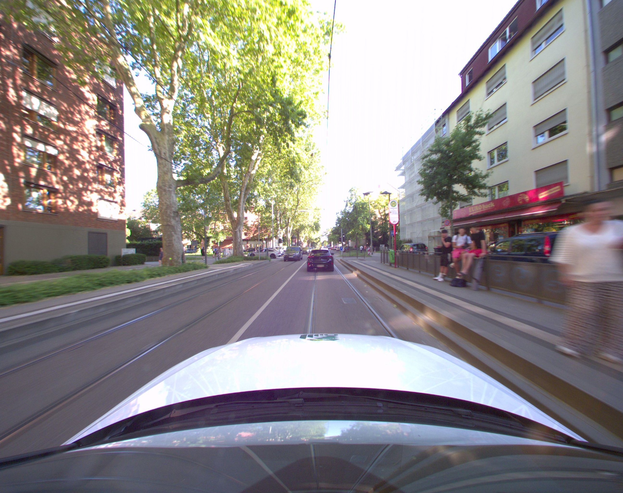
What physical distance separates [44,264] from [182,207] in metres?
10.3

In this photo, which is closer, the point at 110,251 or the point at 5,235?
the point at 5,235

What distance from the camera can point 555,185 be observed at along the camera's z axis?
1265 cm

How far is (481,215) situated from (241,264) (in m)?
19.4

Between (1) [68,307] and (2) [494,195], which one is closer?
(1) [68,307]

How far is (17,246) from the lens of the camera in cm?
1482

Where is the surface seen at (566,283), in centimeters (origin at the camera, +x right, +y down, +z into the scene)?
(279, 42, 260)

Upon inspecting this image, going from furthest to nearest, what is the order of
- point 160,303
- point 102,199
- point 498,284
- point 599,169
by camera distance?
1. point 102,199
2. point 599,169
3. point 160,303
4. point 498,284

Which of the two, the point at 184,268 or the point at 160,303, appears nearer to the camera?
the point at 160,303

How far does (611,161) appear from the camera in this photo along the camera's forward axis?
1086cm

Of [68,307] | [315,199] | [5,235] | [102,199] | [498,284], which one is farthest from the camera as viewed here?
[315,199]

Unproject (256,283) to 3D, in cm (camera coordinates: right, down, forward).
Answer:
(-260, 165, 1018)

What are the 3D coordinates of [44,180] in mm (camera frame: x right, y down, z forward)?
(-19148, -4509, 16465)

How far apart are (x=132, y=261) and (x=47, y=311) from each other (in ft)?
66.9

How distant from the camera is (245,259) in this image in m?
23.2

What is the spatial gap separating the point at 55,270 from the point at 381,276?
20.6 meters

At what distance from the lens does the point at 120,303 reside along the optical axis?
5.83m

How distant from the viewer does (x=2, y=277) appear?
1343cm

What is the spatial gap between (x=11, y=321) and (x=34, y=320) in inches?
16.0

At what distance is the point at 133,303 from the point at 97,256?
1749 centimetres

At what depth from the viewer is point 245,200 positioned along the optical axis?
2459 centimetres

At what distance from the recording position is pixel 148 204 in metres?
53.4

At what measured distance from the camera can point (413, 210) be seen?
102 feet
